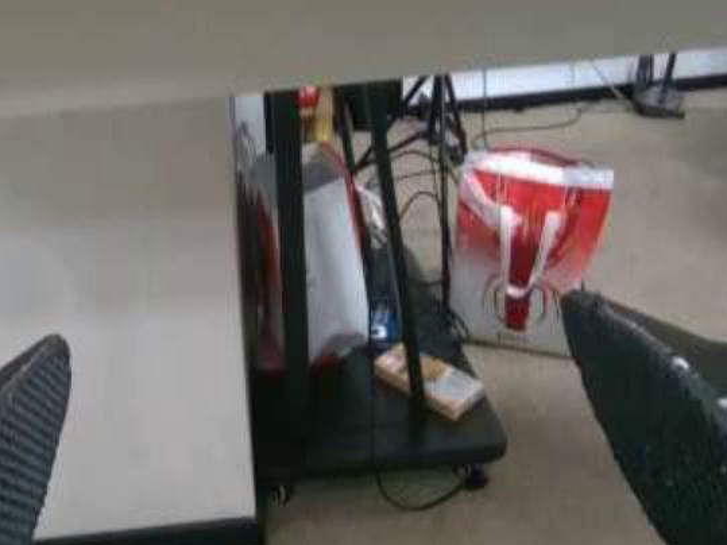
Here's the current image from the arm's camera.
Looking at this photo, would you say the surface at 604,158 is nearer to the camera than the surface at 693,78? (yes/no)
Yes.
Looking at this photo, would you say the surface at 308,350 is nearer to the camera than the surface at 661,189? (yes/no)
Yes.
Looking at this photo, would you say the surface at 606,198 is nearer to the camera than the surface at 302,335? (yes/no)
No.
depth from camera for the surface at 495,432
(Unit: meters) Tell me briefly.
Maybe 1.2 metres.
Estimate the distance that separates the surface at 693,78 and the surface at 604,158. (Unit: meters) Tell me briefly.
Close to 1.1 metres.
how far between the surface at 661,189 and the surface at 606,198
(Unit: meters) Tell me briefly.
Roughly 1.0 metres.
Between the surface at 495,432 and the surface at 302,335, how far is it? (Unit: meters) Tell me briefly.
Roughly 0.4 metres in a straight line.
